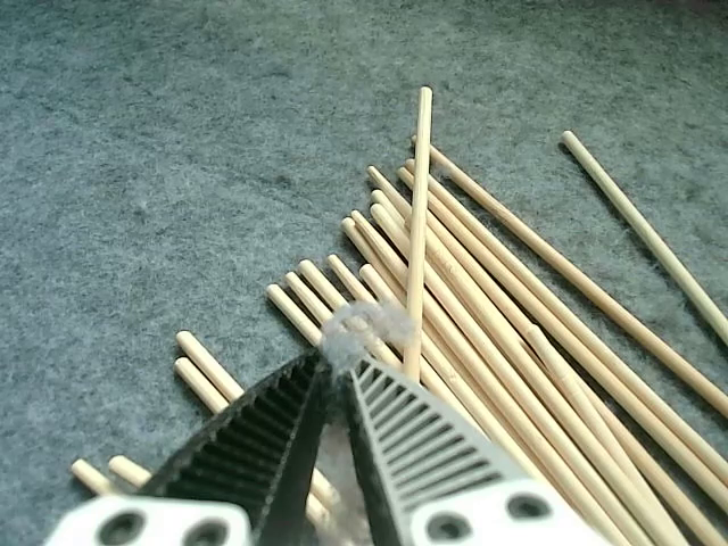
- the point at (596,466) depth (from camera) (centimeters): 16.2
- how much farther the point at (691,32) is than the point at (336,348) (centimeters): 15.0
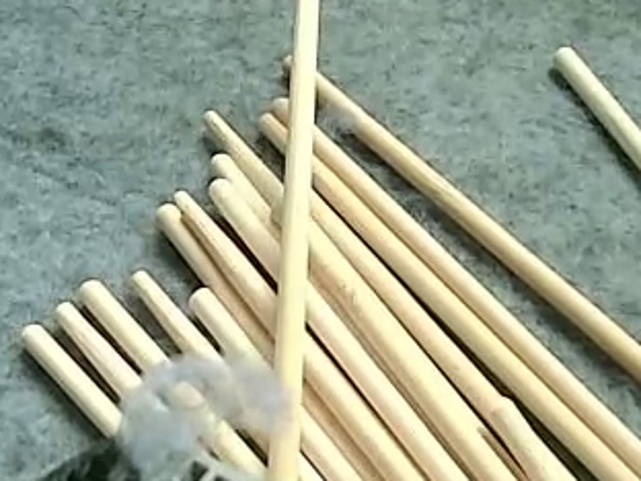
- the point at (631,416) depth (from camera) (centimeters): 19.8
- how much farther the point at (136,40) is than the point at (543,385) (centimeters): 4.5
